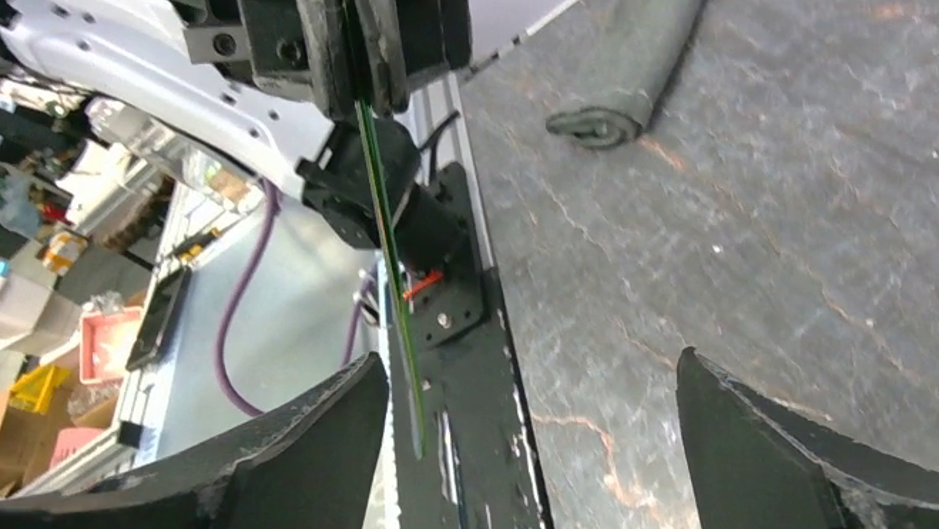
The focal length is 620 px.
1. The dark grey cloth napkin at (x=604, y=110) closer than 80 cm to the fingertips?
yes
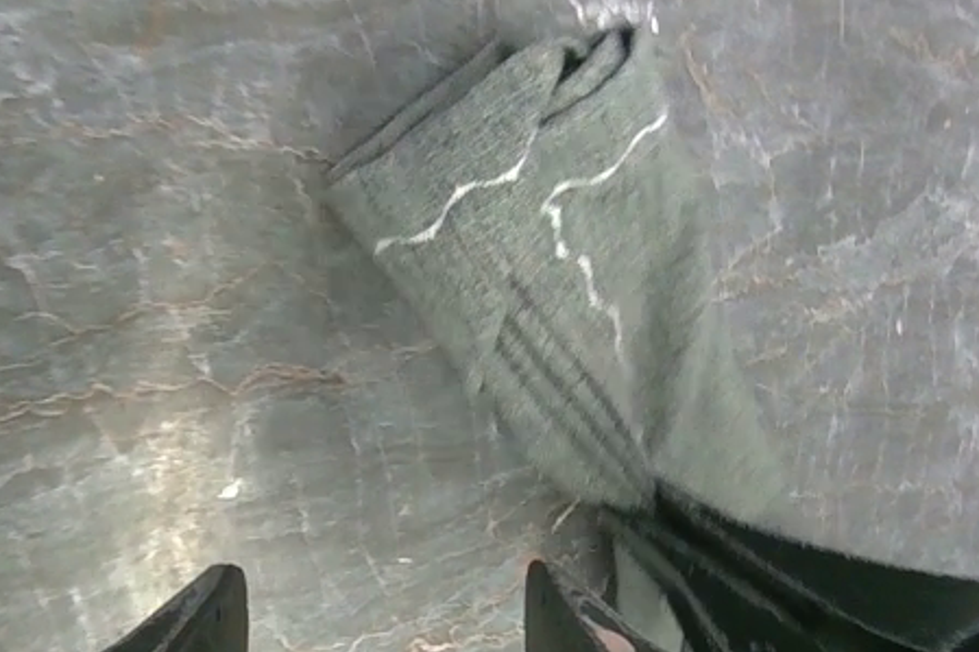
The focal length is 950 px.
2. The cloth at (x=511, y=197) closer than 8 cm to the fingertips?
no
